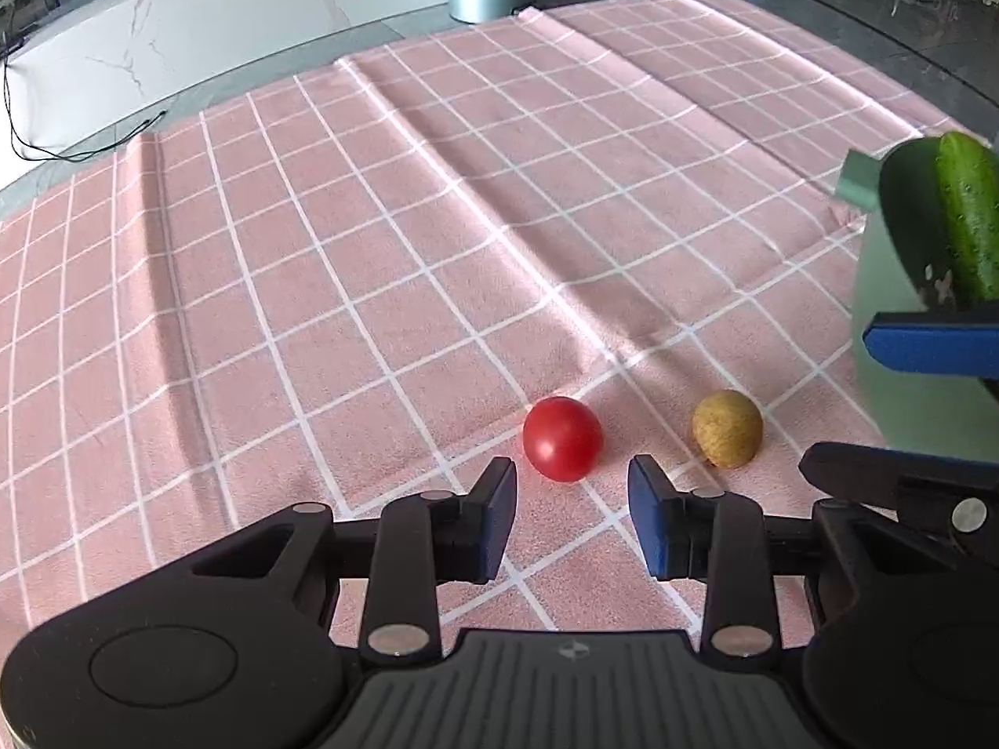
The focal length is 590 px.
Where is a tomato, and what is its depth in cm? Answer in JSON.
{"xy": [562, 439], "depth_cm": 18.8}
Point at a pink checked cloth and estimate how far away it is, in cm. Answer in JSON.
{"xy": [429, 247], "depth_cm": 27.0}
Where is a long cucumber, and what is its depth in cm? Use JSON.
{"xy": [978, 223], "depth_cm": 20.5}
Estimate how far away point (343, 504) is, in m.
0.19
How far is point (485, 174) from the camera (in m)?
0.31
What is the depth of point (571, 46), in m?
0.42
